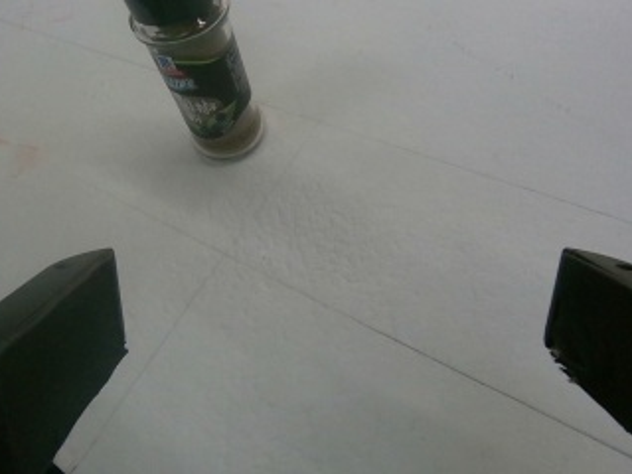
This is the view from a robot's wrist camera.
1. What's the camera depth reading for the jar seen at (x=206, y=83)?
18.4 cm.
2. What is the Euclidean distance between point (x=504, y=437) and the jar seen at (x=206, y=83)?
18.2 cm.
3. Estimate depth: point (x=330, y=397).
16.9 cm.
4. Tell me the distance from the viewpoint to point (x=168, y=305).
19.5 cm.
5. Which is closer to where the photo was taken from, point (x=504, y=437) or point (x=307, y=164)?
Point (x=504, y=437).
